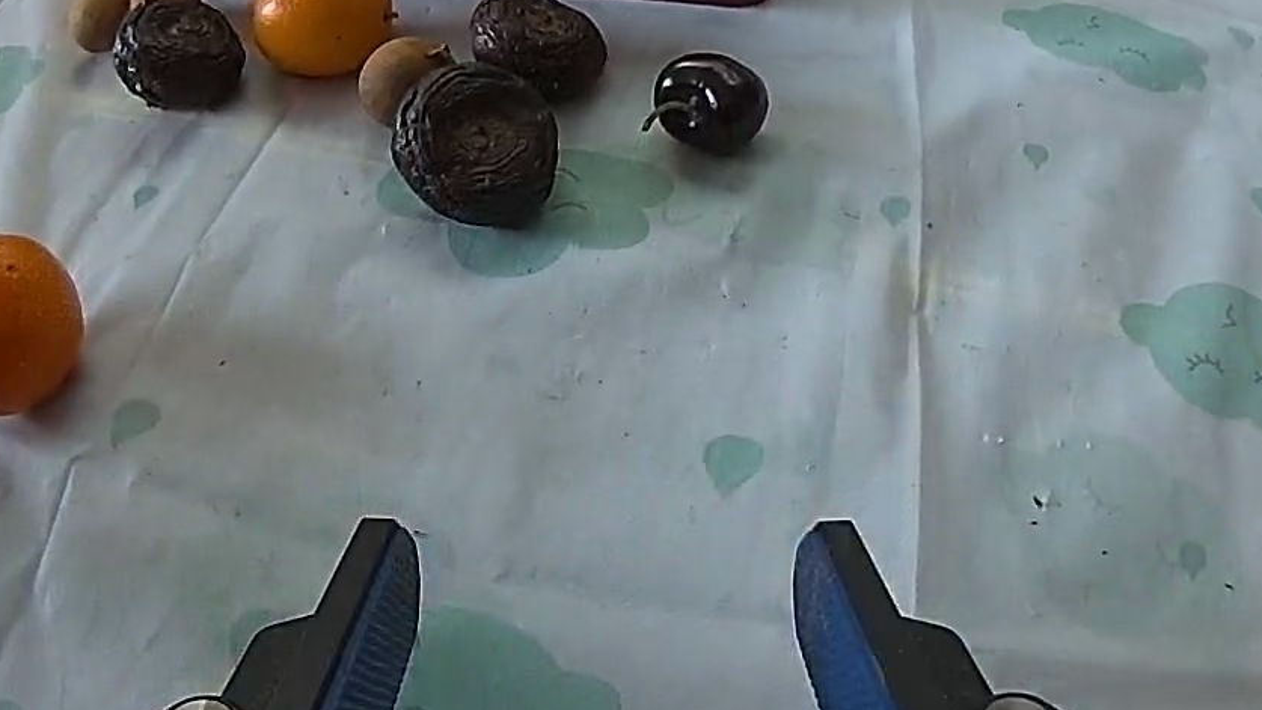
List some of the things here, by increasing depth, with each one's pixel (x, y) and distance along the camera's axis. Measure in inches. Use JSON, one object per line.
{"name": "dried black mushroom", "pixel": [477, 145], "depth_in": 8.1}
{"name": "dried black mushroom", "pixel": [710, 103], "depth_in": 8.5}
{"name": "small brown longan", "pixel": [395, 65], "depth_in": 8.8}

